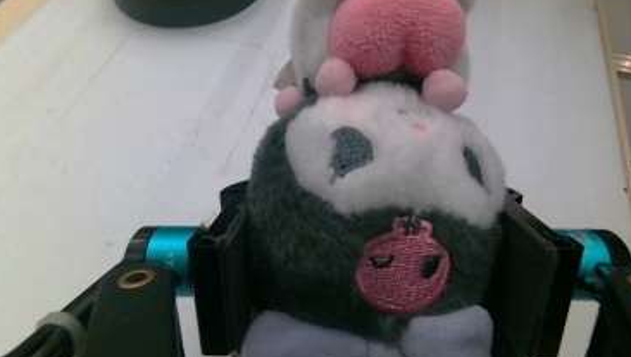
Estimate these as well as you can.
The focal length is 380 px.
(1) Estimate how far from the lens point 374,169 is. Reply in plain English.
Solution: 2.3 inches, roughly.
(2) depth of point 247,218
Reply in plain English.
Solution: It's about 2.9 inches away.
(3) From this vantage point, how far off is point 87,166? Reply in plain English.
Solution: I'd say 10.3 inches.
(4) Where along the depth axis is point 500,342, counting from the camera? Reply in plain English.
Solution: 2.9 inches, roughly.
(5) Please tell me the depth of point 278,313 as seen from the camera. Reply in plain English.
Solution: That's 2.6 inches.
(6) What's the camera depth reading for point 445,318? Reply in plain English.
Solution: About 2.4 inches from the camera.
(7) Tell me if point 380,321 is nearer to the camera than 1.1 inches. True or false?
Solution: false
